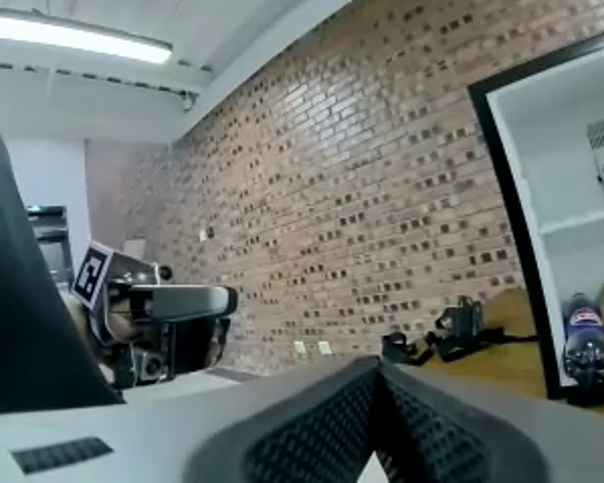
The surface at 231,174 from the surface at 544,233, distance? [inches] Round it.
Around 107 in
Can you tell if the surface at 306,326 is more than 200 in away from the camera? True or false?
False
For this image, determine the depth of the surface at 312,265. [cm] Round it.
Around 226 cm
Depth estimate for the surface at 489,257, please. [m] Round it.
Around 1.35 m
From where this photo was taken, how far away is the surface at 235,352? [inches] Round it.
Around 128 in
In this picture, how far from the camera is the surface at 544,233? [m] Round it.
Around 0.38 m
